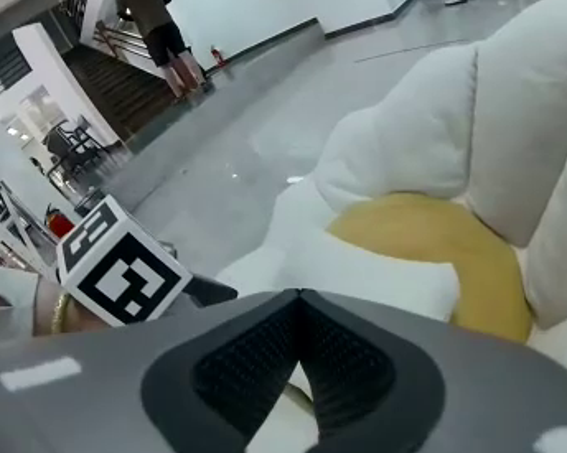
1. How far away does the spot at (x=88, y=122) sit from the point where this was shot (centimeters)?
Approximately 326.0 cm.
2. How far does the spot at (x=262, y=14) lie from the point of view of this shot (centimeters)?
It's 295.7 cm away.
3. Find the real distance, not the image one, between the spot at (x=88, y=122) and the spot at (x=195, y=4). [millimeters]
About 2825 mm apart.
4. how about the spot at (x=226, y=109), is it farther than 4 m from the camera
no
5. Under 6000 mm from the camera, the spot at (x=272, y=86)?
yes
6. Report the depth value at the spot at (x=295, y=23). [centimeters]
About 285.9 cm.
